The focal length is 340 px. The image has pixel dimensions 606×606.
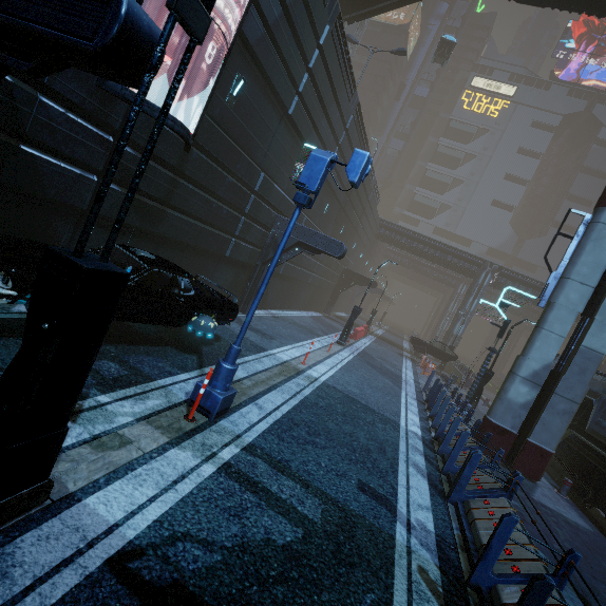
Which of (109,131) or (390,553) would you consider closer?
(390,553)

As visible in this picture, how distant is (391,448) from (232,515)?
5415mm

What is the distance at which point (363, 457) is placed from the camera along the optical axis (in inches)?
294

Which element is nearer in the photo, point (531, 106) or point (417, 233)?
point (417, 233)

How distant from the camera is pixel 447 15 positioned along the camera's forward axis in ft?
232

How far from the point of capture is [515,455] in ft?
36.3

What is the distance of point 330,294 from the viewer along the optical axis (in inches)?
1339

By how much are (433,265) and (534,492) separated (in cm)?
4433

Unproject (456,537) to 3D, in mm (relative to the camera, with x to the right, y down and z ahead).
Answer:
(2738, 4178, 5992)

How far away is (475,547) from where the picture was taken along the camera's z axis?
5.71 m

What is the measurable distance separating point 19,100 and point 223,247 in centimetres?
757

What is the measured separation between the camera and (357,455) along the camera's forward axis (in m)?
7.42

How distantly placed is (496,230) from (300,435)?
78688 mm

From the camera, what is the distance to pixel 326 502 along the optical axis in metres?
5.43

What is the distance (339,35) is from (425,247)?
86.9 ft

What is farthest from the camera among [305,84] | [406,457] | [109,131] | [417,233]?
[417,233]

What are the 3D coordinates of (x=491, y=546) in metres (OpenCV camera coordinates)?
(2.71, 3.50, 4.83)

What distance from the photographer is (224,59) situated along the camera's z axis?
8.50 meters

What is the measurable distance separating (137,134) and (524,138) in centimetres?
8632

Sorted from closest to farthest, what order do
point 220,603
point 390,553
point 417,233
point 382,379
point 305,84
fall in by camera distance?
point 220,603 < point 390,553 < point 305,84 < point 382,379 < point 417,233

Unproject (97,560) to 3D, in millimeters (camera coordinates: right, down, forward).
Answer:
(-1884, 2362, 3172)

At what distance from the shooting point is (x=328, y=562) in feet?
14.1

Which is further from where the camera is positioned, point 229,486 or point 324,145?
point 324,145
